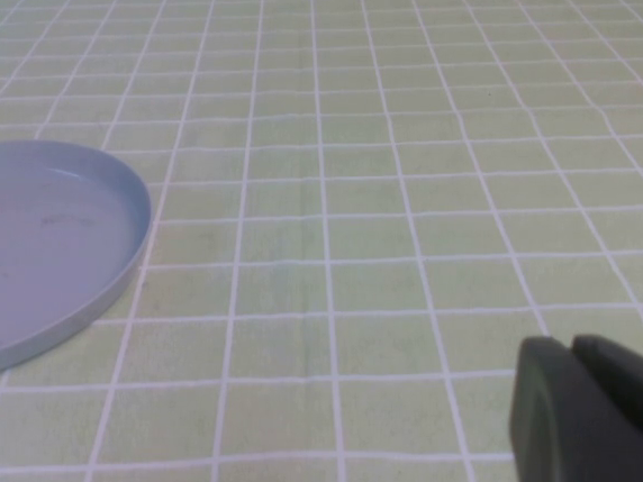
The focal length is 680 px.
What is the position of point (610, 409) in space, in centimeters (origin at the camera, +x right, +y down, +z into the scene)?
(3.8, 2.2, 9.0)

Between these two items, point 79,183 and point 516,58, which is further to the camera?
point 516,58

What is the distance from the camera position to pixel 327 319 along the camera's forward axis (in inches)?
13.09

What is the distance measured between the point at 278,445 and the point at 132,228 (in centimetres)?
17.3

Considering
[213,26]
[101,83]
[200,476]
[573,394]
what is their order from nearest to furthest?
[573,394]
[200,476]
[101,83]
[213,26]

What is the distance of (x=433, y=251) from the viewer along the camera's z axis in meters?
0.373

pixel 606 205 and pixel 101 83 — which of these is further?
pixel 101 83

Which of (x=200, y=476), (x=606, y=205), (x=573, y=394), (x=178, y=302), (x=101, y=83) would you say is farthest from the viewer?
(x=101, y=83)

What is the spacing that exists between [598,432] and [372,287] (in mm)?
267

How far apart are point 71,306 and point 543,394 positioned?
11.36 inches

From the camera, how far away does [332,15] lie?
2.161 ft

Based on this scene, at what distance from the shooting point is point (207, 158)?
0.456m

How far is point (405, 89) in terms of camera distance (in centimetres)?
52.9

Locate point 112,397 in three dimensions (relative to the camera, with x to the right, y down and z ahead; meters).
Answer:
(-0.091, 0.069, 0.297)

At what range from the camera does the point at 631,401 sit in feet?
0.306

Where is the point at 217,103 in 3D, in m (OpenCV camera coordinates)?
(-0.079, -0.104, 0.519)

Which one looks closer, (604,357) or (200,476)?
(604,357)

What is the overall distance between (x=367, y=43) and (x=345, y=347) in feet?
1.189

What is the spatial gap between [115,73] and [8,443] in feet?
1.196

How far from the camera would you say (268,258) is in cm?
37.1

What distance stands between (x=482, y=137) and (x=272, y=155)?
0.143 meters

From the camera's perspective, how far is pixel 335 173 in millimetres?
438

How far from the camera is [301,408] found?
290 mm
